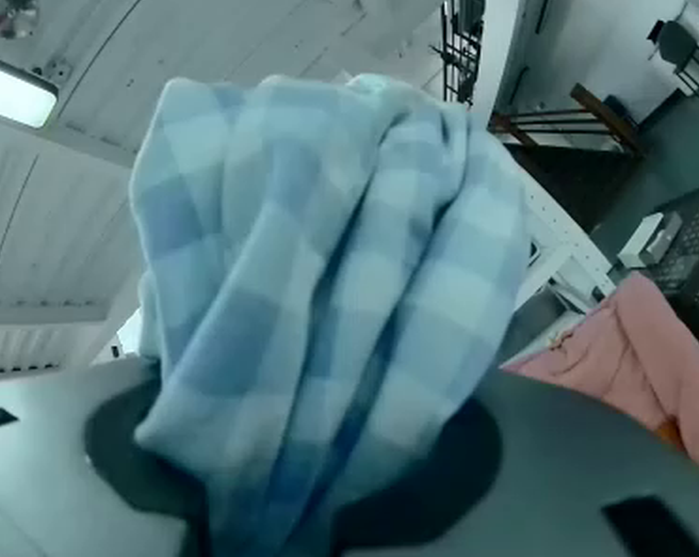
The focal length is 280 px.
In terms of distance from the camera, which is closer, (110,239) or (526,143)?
(110,239)

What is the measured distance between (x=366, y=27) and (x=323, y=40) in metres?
0.36

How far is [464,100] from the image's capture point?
199.26 inches

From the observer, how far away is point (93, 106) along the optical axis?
92.2cm

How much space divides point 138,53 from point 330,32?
4.370 ft

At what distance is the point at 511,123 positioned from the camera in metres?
4.46

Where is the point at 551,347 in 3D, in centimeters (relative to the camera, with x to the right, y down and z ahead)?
(66.7, 25.7, 90.7)

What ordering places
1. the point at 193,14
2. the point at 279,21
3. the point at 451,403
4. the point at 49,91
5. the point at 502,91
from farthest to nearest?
the point at 502,91, the point at 279,21, the point at 193,14, the point at 49,91, the point at 451,403

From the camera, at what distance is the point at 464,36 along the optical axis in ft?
11.56

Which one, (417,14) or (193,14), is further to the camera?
(417,14)

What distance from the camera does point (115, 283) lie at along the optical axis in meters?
2.33

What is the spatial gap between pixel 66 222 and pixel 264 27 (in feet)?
6.29

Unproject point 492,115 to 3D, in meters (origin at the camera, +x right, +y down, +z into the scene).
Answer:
(2.893, -2.932, 4.717)

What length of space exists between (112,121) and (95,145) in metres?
0.17

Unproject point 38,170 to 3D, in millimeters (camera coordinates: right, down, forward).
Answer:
(-1732, -481, 955)

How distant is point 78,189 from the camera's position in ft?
4.14

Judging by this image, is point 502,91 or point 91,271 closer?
point 91,271

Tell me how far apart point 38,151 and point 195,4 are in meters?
1.14

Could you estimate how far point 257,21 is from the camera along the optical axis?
1132 mm

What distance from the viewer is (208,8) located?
89.0cm

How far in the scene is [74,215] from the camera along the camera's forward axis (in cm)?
139.3

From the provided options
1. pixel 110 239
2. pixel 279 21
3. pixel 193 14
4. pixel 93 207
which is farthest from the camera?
pixel 110 239

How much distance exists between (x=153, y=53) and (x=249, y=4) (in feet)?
1.99
